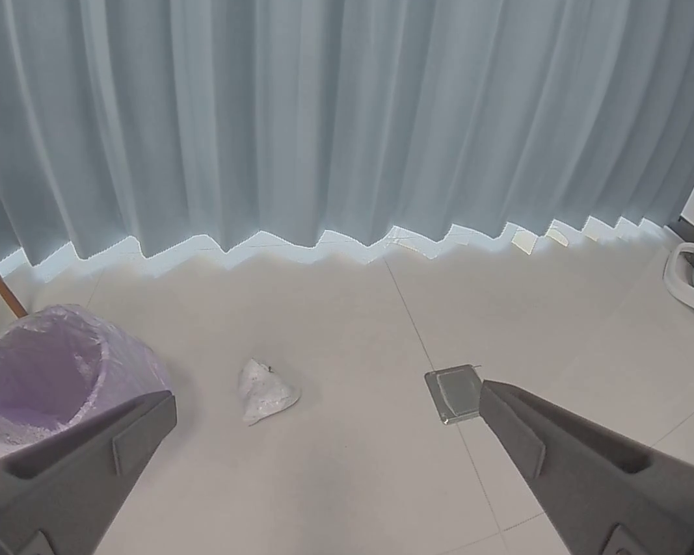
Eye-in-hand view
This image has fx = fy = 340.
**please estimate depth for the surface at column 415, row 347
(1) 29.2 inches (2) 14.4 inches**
1

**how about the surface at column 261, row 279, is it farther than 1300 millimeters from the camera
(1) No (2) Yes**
1

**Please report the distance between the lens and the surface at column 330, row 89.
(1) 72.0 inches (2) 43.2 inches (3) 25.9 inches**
3

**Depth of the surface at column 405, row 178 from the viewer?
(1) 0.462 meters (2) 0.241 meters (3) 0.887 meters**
3

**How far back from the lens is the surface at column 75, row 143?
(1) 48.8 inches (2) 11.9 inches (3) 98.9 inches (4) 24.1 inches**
4

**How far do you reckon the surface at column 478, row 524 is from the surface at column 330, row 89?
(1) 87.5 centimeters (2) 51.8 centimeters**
1

